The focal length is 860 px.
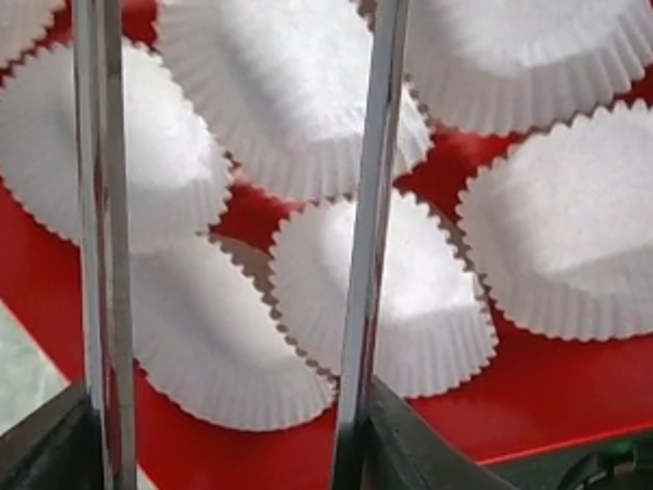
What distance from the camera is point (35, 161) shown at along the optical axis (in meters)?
0.28

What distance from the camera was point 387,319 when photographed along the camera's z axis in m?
0.31

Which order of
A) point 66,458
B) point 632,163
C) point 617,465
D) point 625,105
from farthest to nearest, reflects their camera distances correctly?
1. point 617,465
2. point 632,163
3. point 625,105
4. point 66,458

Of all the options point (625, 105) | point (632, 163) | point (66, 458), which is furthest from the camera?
point (632, 163)

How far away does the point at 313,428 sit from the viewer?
1.030 feet

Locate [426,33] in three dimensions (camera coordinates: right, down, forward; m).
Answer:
(0.029, -0.061, 0.254)

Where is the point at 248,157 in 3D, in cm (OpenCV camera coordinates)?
(-2.4, -2.7, 26.3)

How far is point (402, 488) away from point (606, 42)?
0.603ft

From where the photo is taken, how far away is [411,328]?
0.31 meters

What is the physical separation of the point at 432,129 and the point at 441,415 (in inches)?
3.92

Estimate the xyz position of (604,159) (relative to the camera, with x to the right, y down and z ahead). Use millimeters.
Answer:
(84, -26, 267)

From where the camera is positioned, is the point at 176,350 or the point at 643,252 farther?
the point at 176,350

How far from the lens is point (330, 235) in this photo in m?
0.28

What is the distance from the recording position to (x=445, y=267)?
0.30m

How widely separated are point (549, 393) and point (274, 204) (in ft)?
0.35

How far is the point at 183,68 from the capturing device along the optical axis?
249 millimetres

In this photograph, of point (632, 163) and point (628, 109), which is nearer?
point (628, 109)

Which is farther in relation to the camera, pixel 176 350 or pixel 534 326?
pixel 176 350

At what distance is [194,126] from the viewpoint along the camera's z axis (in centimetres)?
28.3

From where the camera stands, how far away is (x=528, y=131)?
24.2 cm

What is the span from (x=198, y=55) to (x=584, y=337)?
0.493 feet

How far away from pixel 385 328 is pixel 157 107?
0.371ft

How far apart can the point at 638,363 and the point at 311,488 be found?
0.367 ft
